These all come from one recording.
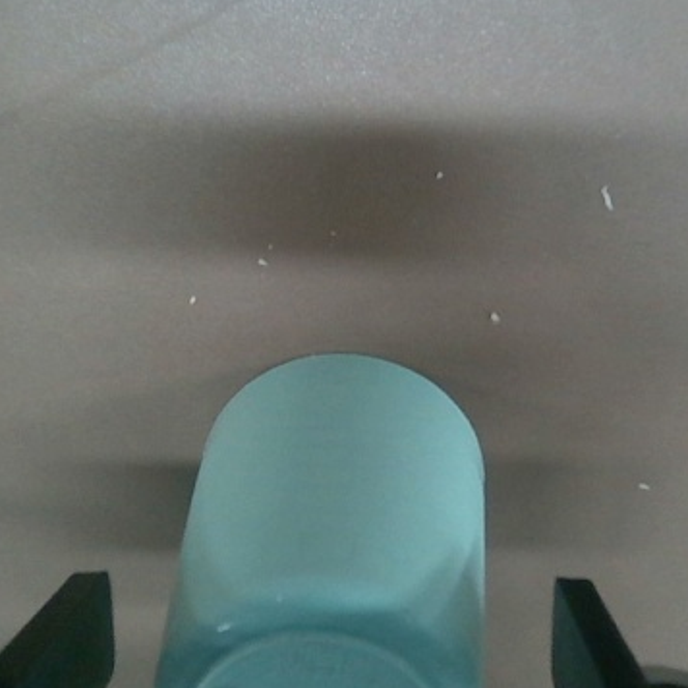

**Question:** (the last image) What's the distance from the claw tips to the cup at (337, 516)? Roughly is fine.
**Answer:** 4 cm

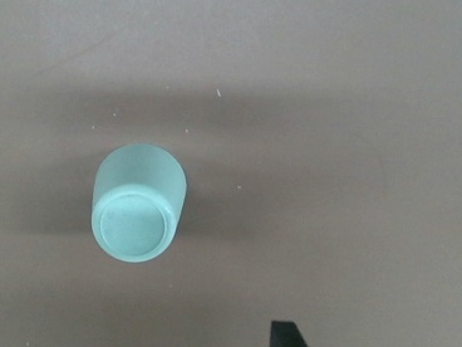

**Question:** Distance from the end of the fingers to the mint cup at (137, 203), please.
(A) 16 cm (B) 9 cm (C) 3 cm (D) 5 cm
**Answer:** (A) 16 cm

